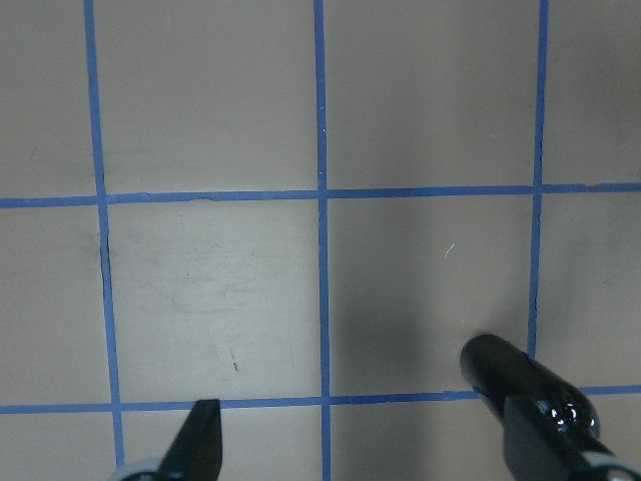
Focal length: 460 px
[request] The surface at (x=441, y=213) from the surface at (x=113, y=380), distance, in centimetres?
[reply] 41.7 cm
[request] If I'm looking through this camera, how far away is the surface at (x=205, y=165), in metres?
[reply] 0.505 m
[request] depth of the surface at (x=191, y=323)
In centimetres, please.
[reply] 52.4 cm
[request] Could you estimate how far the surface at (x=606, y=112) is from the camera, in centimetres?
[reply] 51.1 cm
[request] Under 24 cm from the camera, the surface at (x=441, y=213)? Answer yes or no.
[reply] no
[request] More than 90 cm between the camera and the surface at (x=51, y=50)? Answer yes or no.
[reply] no
